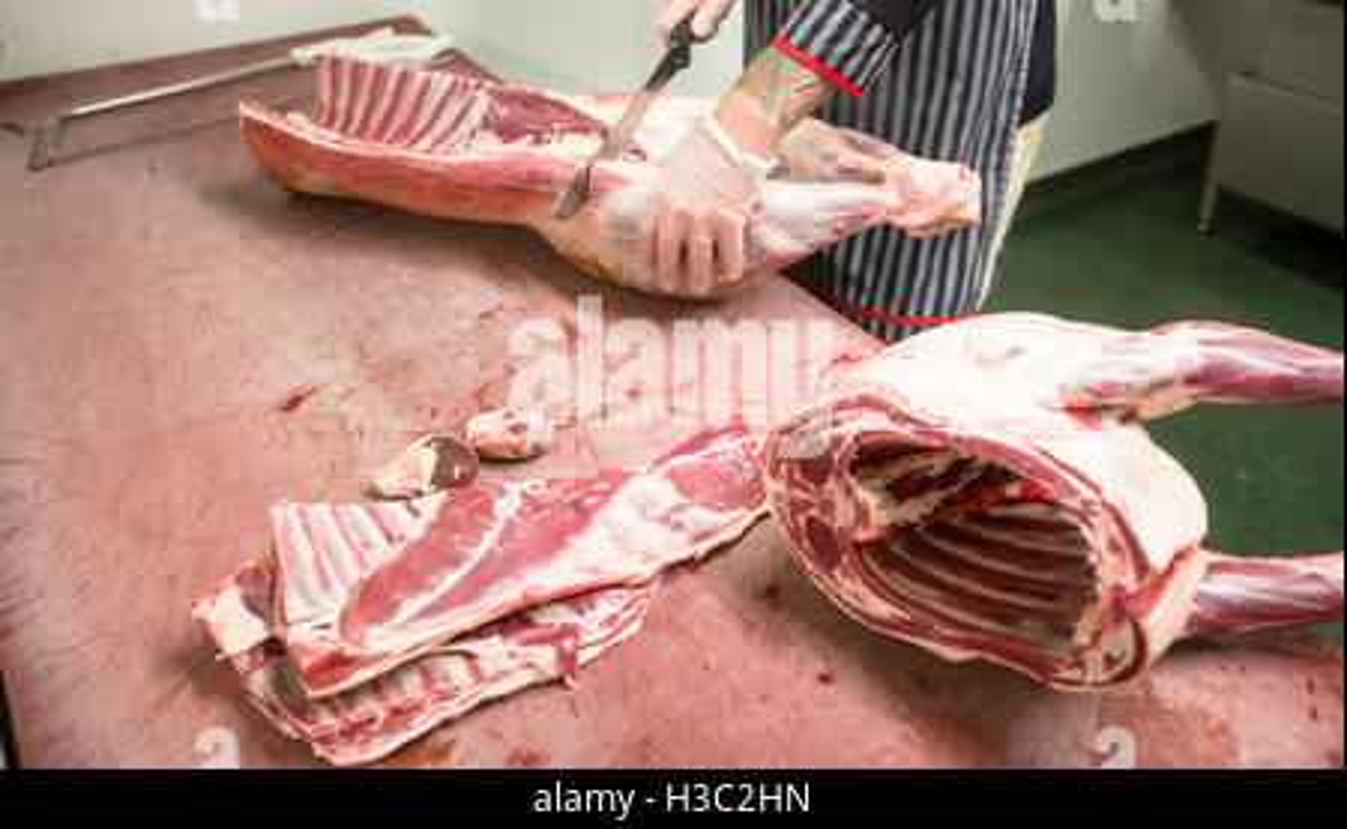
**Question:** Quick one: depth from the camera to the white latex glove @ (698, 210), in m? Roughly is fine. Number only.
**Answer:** 1.5

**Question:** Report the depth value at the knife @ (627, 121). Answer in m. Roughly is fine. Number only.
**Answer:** 1.6

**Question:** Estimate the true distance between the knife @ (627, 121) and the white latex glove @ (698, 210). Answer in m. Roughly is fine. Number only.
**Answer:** 0.2

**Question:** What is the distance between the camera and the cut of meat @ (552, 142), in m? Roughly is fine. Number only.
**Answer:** 1.7

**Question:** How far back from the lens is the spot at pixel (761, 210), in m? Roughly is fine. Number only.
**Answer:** 1.5

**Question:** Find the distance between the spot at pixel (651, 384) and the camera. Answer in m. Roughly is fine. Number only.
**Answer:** 1.5

